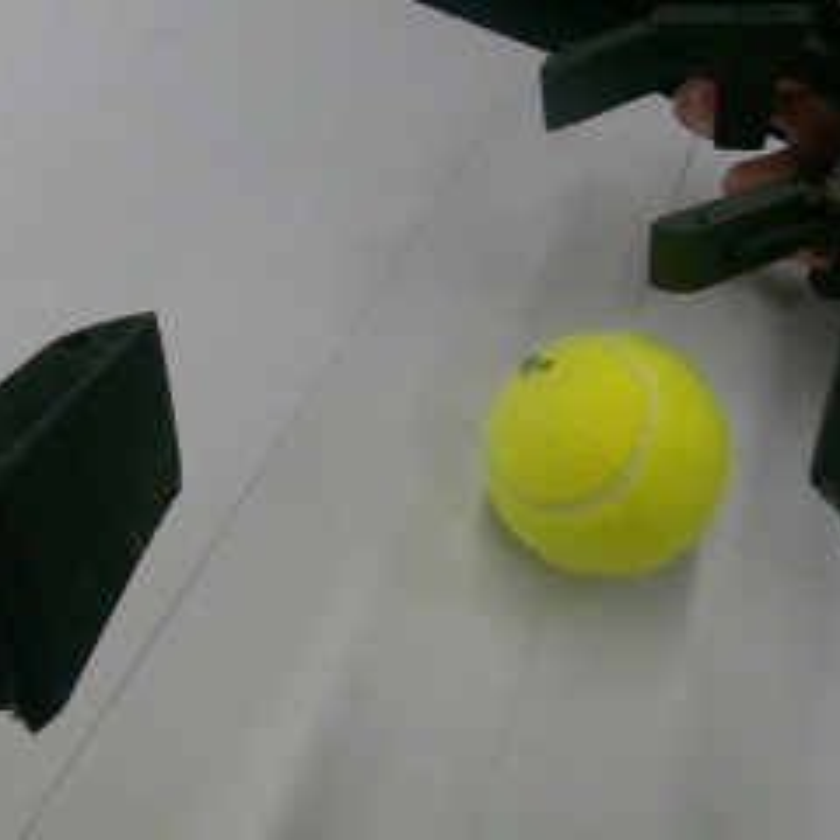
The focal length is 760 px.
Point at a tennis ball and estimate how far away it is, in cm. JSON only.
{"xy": [603, 428], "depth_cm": 18.5}
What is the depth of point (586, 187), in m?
0.35
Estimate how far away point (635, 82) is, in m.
0.26
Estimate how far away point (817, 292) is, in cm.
32.1
